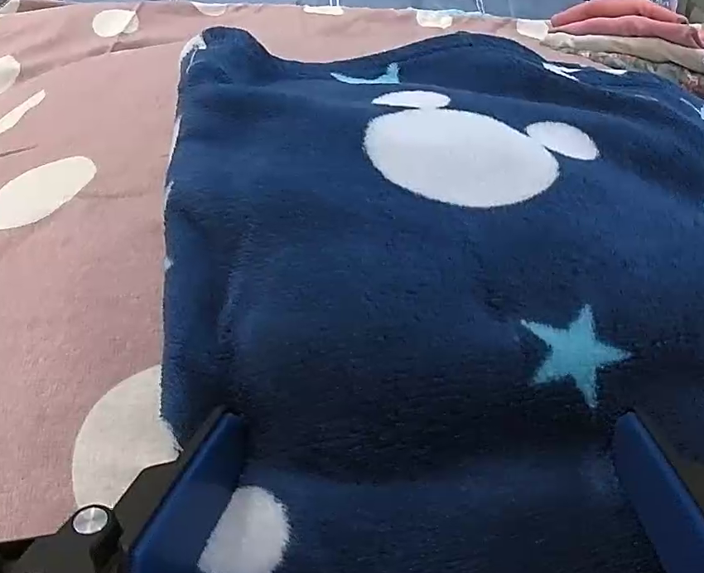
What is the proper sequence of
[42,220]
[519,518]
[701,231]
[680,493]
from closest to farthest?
[680,493], [519,518], [701,231], [42,220]

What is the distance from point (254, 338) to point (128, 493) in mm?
44

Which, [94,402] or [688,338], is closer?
[688,338]

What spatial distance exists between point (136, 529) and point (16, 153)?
297 mm

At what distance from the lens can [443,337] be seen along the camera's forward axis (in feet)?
0.358

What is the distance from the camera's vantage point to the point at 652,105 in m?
0.209

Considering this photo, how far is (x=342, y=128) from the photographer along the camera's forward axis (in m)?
0.171

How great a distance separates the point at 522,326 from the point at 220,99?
0.141 meters

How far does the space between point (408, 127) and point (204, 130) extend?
7.3 centimetres

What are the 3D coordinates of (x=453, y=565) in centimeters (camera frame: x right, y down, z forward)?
(1.7, 5.3, 8.5)

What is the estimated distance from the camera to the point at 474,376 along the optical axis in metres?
0.105

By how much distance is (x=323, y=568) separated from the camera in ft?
0.284

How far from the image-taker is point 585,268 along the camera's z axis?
0.127m

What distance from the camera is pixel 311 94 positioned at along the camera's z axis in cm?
19.6

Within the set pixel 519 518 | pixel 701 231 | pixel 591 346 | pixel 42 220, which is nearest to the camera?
pixel 519 518

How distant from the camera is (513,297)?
0.120 m

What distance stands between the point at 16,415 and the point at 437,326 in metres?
0.136

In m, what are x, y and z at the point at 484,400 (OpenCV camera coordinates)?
(0.028, 0.024, 0.103)

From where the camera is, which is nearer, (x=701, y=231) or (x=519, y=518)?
(x=519, y=518)

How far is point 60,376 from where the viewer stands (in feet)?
0.489

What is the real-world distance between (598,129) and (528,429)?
0.144m

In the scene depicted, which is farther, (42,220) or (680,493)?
(42,220)

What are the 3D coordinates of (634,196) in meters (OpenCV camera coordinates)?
(0.096, -0.031, 0.154)
